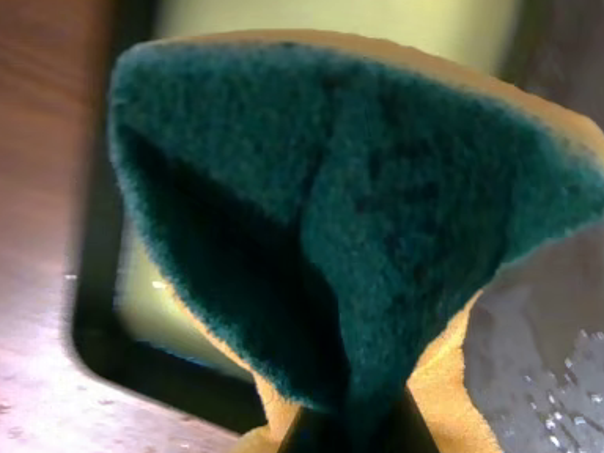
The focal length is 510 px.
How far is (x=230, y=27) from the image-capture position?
267mm

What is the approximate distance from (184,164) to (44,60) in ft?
0.913

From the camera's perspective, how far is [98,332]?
33.0 cm

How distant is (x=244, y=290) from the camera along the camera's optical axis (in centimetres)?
8.2

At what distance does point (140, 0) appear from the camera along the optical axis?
0.917ft

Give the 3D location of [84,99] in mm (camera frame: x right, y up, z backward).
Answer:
(-124, 73, -309)

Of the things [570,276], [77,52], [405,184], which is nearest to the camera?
[405,184]

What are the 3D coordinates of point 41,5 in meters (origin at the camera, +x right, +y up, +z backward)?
(-0.145, 0.125, -0.304)

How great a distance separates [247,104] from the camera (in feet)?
0.252

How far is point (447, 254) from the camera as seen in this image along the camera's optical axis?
75mm

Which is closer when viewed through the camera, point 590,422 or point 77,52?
point 590,422

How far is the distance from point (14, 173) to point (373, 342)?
0.323m

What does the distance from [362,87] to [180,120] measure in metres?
0.028

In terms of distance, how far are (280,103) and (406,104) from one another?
0.061 ft

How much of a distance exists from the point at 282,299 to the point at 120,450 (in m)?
0.333

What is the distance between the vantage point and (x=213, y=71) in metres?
0.076

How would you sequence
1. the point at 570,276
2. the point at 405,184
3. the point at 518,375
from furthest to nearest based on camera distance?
the point at 518,375
the point at 570,276
the point at 405,184

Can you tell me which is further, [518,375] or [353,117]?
[518,375]

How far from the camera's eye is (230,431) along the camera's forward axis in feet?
0.986

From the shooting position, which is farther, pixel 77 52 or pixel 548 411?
pixel 77 52

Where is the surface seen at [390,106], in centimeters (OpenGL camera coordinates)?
(1.3, 1.8, -7.3)

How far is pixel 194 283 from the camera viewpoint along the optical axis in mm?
81

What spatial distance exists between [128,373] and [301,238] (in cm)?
27.7
